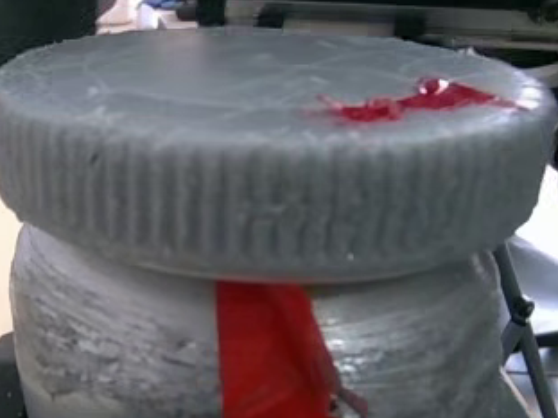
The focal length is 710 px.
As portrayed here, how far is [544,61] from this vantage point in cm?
12.4

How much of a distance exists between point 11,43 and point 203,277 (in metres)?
0.04

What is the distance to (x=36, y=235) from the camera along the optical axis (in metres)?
0.06

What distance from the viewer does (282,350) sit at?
0.179 ft

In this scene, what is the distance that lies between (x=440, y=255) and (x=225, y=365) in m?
0.02

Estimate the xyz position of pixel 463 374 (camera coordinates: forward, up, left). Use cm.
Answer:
(6.1, -1.4, -1.5)

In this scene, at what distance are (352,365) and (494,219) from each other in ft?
0.05

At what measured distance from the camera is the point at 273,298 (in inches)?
2.16

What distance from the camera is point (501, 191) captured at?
60mm

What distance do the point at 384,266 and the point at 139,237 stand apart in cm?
1.9

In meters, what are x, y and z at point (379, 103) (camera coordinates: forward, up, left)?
(0.063, 0.009, -0.008)

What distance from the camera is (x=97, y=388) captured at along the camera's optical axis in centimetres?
5.6

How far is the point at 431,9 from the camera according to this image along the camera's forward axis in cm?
12.4

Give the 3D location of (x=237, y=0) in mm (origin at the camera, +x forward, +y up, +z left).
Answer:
(126, 35, 8)

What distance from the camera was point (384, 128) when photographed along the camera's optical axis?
0.06 meters

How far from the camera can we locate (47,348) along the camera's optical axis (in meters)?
0.06
